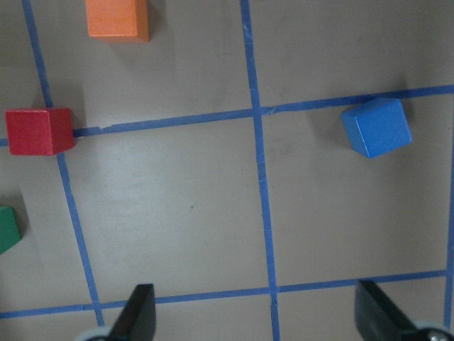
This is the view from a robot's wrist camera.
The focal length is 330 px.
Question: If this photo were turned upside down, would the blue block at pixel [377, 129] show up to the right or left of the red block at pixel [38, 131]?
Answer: Left.

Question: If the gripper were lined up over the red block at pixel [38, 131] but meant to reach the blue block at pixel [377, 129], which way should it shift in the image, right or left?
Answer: Right.

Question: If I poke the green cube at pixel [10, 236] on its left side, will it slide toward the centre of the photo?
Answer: Yes.

